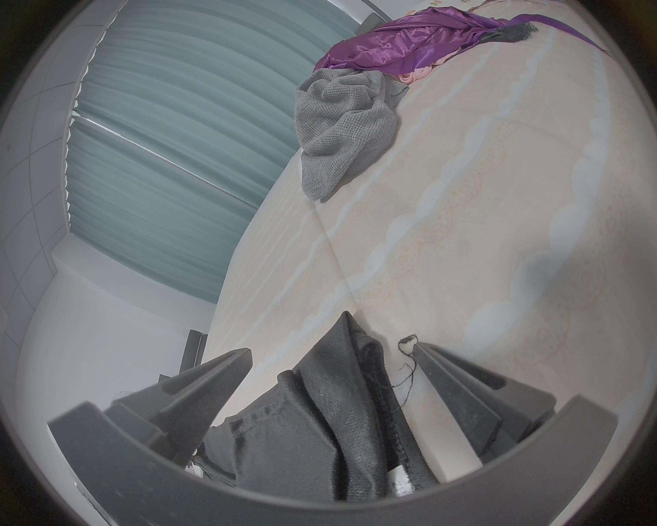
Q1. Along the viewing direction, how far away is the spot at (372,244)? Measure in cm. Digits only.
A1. 13.1

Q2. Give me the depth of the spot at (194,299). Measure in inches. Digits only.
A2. 85.6

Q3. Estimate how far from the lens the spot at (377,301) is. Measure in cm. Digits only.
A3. 10.7

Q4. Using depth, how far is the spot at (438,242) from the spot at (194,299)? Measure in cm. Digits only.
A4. 294.4

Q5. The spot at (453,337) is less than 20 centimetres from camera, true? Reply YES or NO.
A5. YES.

